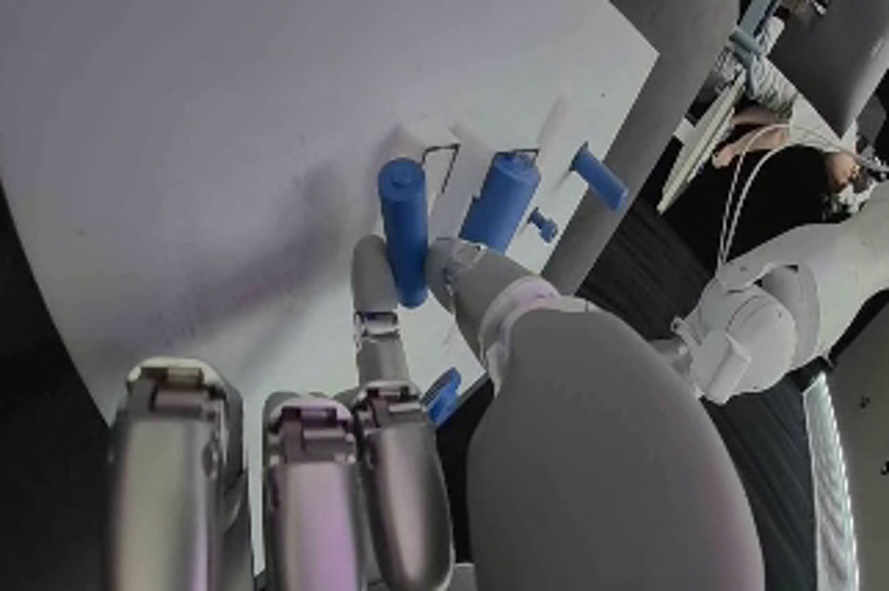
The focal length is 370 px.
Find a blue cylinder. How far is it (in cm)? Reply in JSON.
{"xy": [495, 216], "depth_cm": 15.4}
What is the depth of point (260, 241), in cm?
10.2
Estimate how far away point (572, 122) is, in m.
0.211
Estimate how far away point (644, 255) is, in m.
1.964
